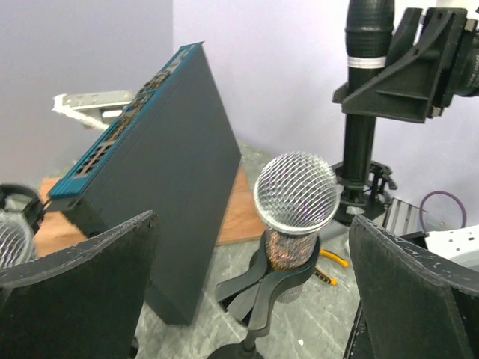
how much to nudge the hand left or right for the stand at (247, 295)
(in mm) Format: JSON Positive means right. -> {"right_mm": -9}
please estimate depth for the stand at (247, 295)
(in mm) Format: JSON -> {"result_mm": 251}
